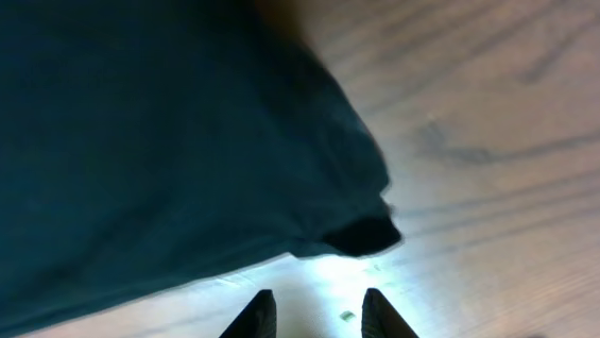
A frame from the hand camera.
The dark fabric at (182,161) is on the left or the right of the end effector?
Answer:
left
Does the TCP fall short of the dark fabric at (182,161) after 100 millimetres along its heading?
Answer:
no
